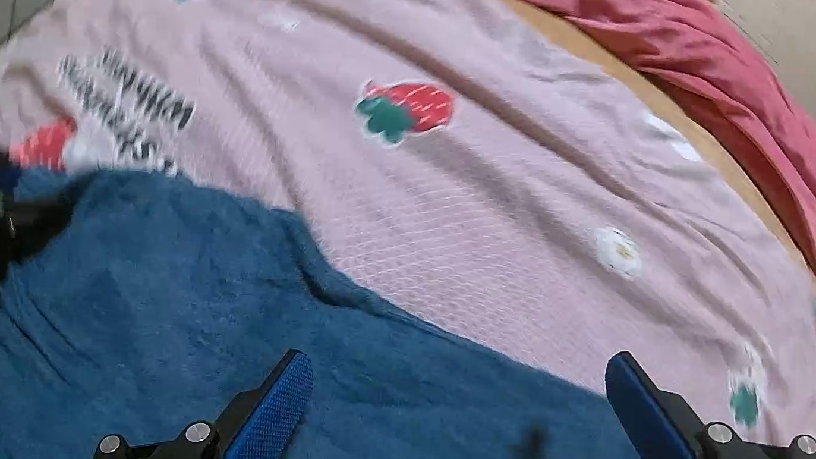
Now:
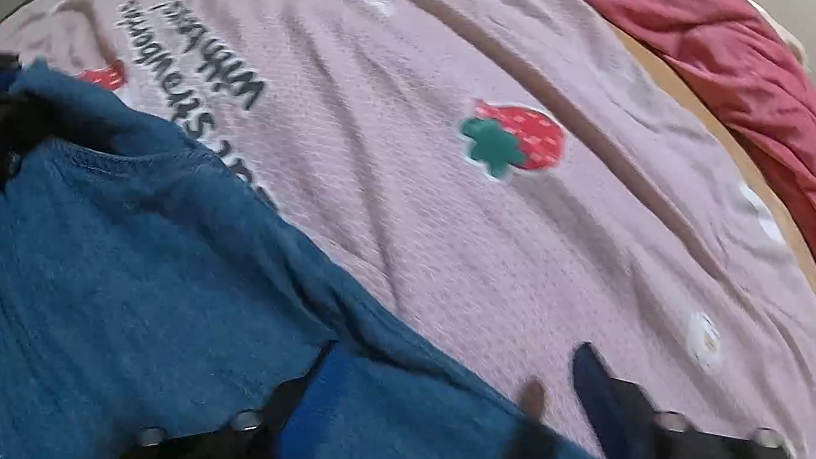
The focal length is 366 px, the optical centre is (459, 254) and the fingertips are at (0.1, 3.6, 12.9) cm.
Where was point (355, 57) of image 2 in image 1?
[264, 70]
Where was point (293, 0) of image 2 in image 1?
[208, 32]
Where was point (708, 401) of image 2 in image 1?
[636, 306]
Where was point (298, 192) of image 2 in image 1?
[229, 183]
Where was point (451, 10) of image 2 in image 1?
[345, 13]
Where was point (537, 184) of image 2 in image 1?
[429, 141]
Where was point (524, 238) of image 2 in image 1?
[422, 188]
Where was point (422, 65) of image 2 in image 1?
[322, 65]
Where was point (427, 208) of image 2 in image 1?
[335, 177]
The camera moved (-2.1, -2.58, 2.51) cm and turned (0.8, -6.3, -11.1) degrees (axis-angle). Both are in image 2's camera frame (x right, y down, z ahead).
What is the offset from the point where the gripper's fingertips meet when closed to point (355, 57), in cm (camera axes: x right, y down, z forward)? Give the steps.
Same point in image 1: (264, 70)
Lens distortion: too large to triangulate
Depth ~ 17.4 cm
Right of the camera ~ -5.7 cm
Down from the camera ~ -10.8 cm
Offset = (right, down, depth) - fingertips = (-5.7, -10.8, 17.4) - (0.1, 3.6, 12.9) = (-5.8, -14.4, 4.5) cm
Between the fingers? no
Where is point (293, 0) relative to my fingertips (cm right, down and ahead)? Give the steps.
Same point in image 1: (208, 32)
Lens distortion: too large to triangulate
Depth ~ 18.5 cm
Right of the camera ~ -11.3 cm
Down from the camera ~ -17.3 cm
Offset = (right, down, depth) - fingertips = (-11.3, -17.3, 18.5) - (0.1, 3.6, 12.9) = (-11.4, -20.9, 5.6) cm
Between the fingers? no
